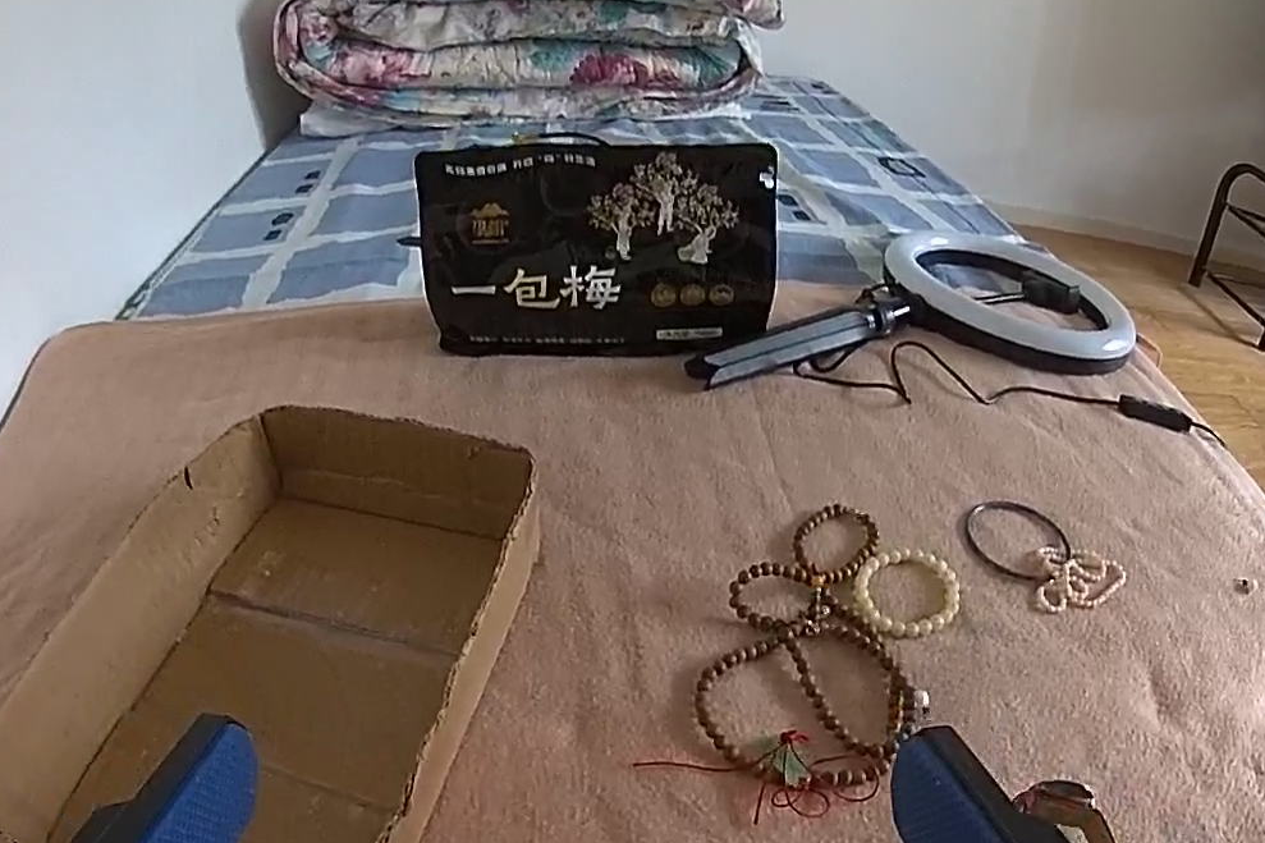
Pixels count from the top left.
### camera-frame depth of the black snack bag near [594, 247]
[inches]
19.8 in

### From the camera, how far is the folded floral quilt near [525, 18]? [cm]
98.2 cm

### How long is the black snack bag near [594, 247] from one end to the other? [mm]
239 mm

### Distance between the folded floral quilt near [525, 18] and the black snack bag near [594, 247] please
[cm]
71.8 cm

